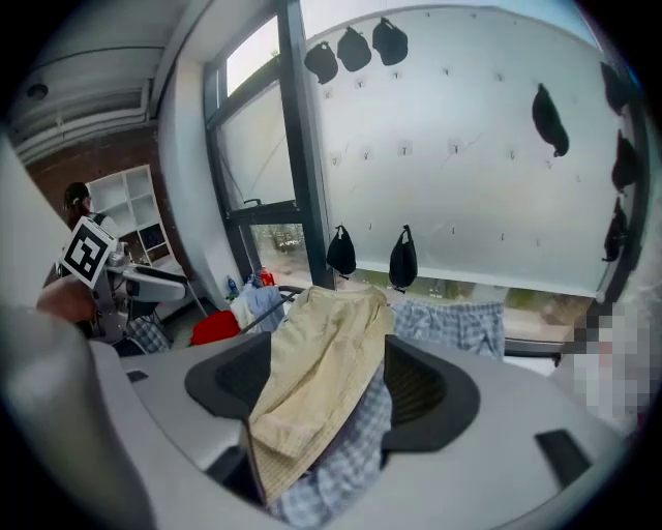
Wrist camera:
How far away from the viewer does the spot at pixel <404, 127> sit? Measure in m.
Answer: approximately 0.440 meters
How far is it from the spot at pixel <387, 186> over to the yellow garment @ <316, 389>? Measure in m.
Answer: approximately 0.681 meters
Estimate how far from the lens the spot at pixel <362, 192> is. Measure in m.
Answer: approximately 0.640 meters
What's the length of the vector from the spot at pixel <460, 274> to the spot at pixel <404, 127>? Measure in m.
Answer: approximately 0.638 meters
